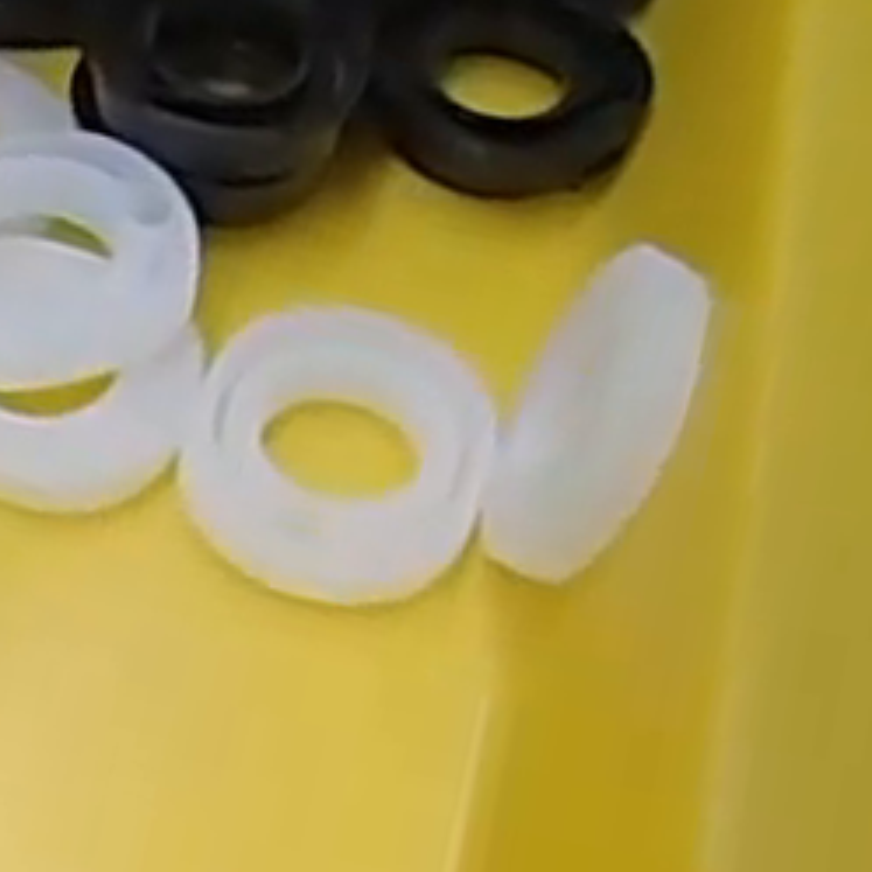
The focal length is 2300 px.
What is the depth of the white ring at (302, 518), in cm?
18.6
